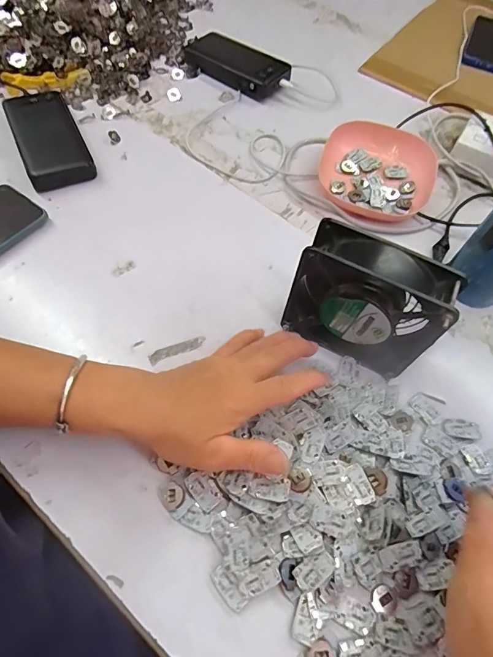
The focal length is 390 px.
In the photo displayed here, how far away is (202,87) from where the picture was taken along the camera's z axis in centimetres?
58.7

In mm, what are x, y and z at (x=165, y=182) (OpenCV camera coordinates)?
(-99, -178, 478)

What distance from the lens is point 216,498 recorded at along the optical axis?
29.8 centimetres

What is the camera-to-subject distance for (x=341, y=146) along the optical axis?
0.50 metres

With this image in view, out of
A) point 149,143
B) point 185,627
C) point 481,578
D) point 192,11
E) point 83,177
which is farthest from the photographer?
point 192,11

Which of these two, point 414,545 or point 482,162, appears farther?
point 482,162

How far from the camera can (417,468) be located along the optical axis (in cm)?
31.3

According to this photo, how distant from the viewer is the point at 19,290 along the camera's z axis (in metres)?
0.39

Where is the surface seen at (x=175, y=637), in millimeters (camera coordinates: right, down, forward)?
(-48, 209, 264)

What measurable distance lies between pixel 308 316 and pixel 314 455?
0.412ft

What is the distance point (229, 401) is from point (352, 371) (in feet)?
0.45

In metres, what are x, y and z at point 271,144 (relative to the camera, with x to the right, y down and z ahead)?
(0.034, -0.250, 0.532)

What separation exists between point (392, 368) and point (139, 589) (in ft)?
0.88

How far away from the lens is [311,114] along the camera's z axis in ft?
1.89

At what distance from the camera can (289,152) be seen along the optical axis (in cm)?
52.6

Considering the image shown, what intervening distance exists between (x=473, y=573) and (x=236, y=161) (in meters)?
0.48

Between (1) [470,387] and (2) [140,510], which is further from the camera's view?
(1) [470,387]

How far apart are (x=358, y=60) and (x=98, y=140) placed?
0.46 meters

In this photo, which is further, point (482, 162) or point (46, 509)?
point (482, 162)

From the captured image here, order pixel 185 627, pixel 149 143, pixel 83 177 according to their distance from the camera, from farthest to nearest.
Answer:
pixel 149 143
pixel 83 177
pixel 185 627

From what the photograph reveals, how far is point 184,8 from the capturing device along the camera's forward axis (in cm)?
70.1

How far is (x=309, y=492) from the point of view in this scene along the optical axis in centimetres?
29.4

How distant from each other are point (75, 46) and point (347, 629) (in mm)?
748
